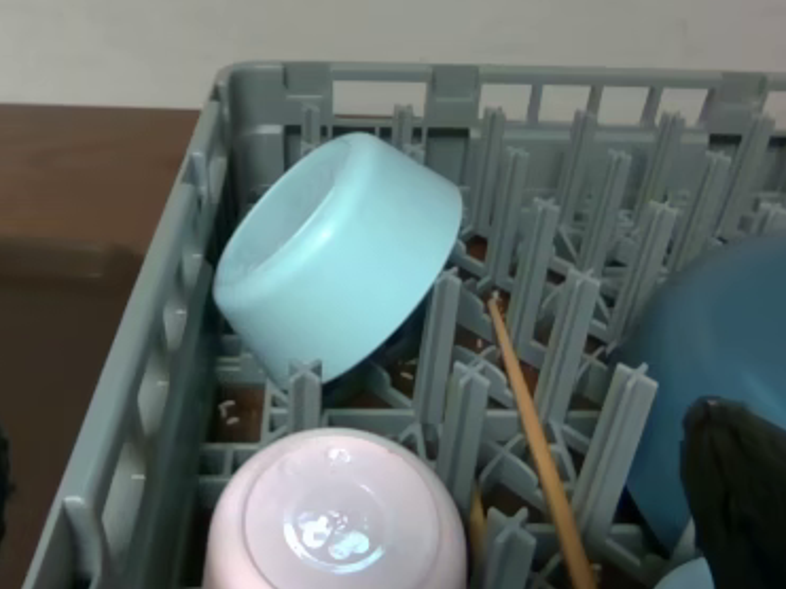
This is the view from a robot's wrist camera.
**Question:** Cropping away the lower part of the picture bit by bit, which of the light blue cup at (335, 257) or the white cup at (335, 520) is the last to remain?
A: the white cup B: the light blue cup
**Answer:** B

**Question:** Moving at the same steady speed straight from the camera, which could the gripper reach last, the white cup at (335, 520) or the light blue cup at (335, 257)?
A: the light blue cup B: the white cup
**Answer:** A

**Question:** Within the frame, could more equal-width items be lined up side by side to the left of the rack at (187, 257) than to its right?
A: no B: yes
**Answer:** A

